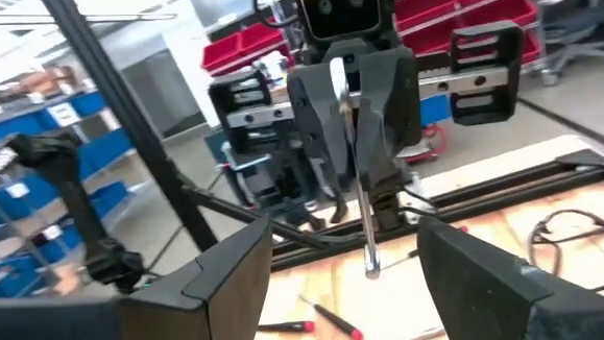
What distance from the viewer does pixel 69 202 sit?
776mm

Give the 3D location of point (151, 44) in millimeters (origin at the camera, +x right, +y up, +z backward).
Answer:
(-2137, 1793, -4850)

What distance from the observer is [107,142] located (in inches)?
153.38

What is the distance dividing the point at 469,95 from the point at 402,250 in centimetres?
44.3

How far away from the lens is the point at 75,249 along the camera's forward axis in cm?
325.1

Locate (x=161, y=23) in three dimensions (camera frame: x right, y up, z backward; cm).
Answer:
(-196.7, 205.3, -475.7)

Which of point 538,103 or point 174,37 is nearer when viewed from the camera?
point 538,103

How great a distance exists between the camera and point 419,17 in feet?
9.855

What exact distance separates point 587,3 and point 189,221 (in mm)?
4019

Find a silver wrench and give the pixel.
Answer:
[366, 207]

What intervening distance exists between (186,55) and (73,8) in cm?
475.9

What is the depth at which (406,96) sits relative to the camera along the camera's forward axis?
0.181 m

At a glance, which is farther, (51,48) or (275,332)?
(51,48)

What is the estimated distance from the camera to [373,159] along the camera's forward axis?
147mm

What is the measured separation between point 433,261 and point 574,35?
4089 mm

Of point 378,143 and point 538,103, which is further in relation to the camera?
point 538,103

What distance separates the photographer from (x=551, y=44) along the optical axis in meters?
3.092

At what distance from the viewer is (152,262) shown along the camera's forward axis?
3047mm
